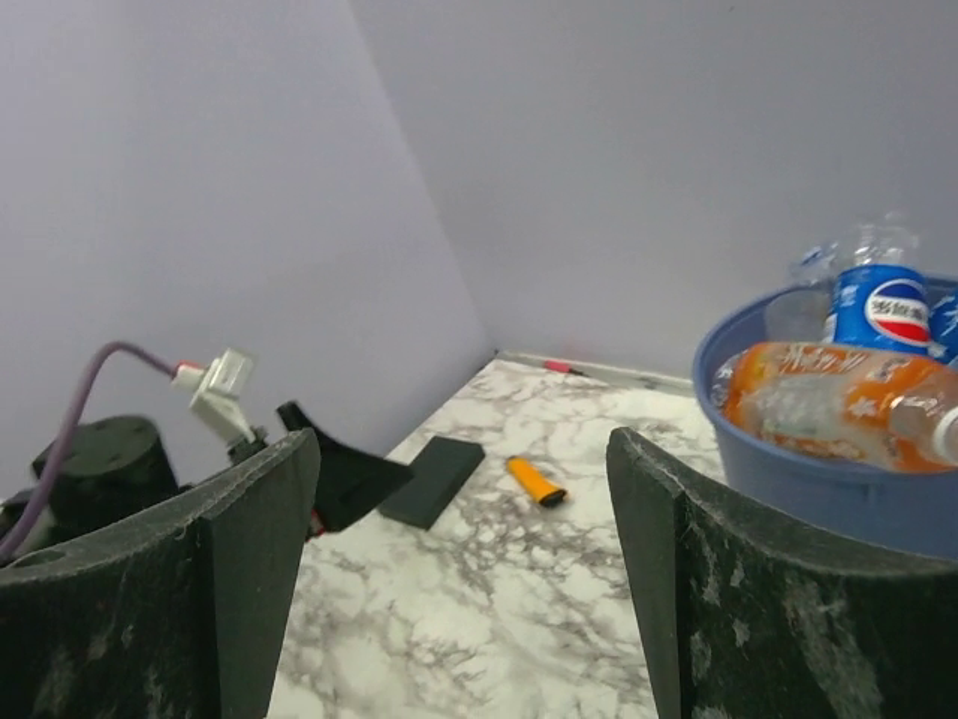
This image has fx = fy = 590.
### teleop check: sideways distance from claw to the blue-capped bottle near x=879, y=303 in cm?
Maybe 28.6 centimetres to the right.

### Tell me the along-axis distance from the gripper's tips to the blue-capped bottle near x=879, y=303. Report lengths in cm.
The blue-capped bottle near x=879, y=303 is 21.4 centimetres ahead.

